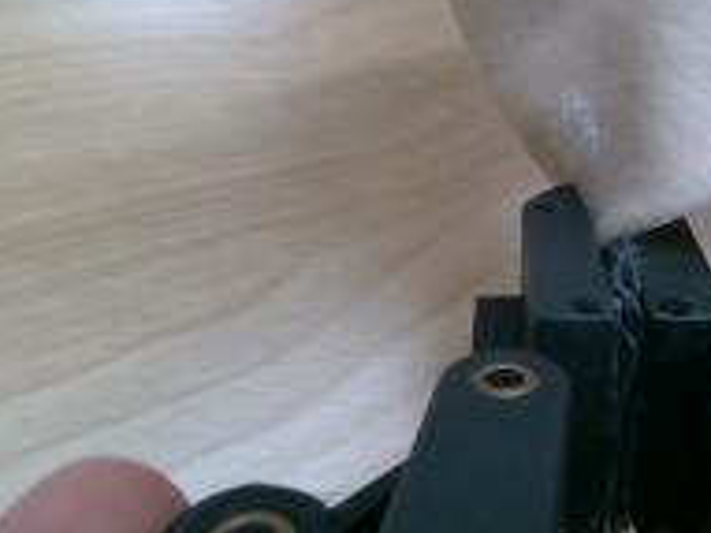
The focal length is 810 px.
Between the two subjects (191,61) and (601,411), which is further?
(191,61)

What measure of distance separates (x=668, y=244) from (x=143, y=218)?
8.3 centimetres

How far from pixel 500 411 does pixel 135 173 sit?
9.0cm

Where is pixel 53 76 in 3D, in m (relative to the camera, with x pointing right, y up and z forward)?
(-0.050, 0.033, 0.149)

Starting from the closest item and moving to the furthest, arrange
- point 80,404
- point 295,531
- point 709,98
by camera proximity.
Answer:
1. point 295,531
2. point 709,98
3. point 80,404

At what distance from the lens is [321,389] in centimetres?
12.4

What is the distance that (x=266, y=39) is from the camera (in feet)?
0.520

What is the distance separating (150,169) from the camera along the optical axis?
141 millimetres

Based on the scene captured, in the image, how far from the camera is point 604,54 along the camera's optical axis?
0.316 ft

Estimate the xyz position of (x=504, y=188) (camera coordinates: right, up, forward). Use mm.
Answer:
(27, 14, 146)

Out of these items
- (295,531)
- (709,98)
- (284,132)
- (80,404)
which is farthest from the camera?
(284,132)

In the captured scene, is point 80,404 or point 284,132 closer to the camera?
point 80,404

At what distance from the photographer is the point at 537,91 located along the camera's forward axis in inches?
4.17

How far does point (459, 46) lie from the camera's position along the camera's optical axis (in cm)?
16.3

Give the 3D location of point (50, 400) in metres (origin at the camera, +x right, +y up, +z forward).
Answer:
(-0.041, -0.018, 0.121)

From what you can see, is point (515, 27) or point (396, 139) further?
point (396, 139)

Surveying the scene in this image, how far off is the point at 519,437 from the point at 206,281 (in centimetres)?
7.6

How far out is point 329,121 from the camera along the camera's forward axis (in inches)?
5.90

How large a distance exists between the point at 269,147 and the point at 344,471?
58mm

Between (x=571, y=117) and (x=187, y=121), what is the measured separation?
72 millimetres

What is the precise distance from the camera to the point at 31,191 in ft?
0.451

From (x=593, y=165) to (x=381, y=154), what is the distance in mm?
53

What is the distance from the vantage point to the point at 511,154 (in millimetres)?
150
